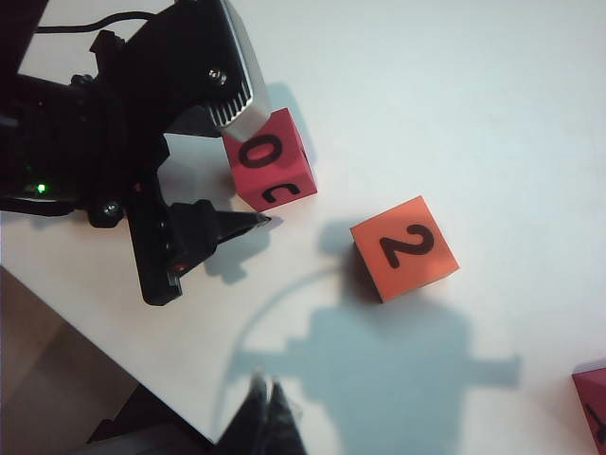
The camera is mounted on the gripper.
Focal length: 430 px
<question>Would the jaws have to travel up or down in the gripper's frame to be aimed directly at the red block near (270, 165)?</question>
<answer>down</answer>
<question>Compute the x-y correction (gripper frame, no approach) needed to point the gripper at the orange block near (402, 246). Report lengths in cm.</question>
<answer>right: 6.5; down: 7.0</answer>
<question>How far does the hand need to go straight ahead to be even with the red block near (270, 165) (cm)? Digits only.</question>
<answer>21.1</answer>
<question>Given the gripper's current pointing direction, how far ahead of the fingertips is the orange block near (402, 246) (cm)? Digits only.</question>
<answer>16.2</answer>
